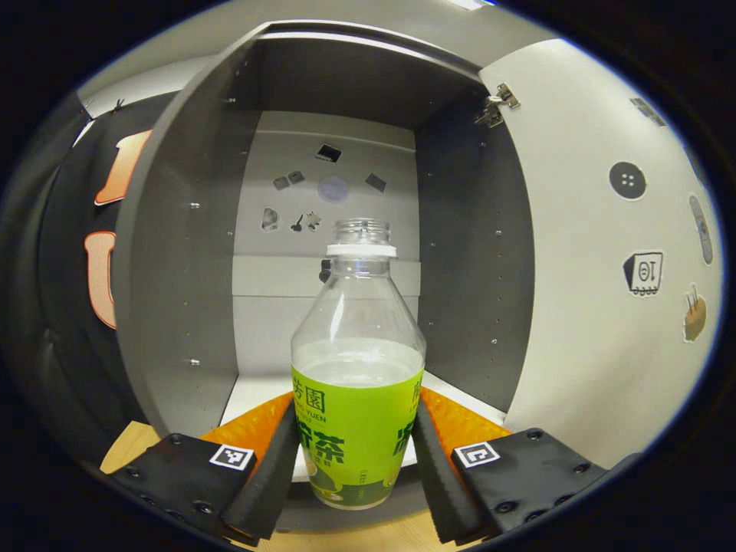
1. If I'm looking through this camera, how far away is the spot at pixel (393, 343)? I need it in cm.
9.6
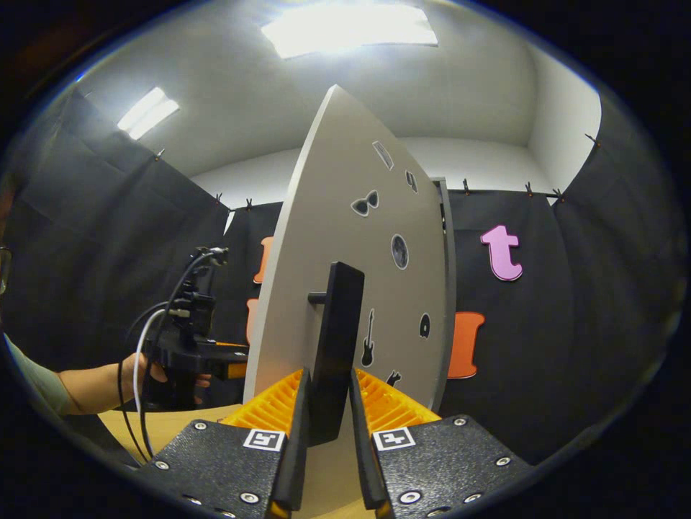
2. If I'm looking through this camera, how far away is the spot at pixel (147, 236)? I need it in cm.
95.9
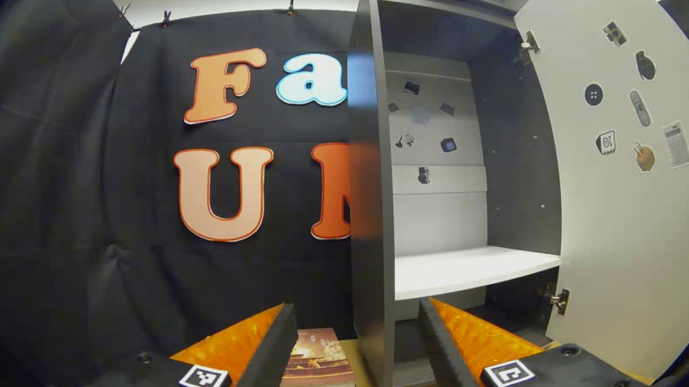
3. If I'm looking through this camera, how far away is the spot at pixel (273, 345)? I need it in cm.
10.5
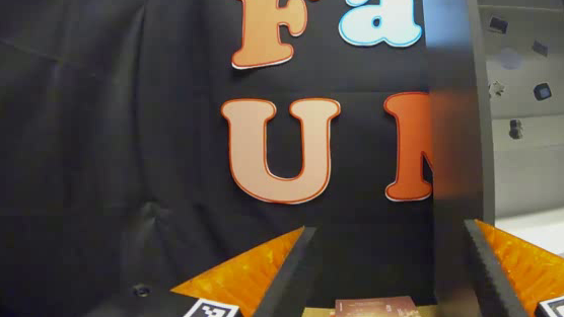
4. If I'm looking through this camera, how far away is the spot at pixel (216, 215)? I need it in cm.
90.6
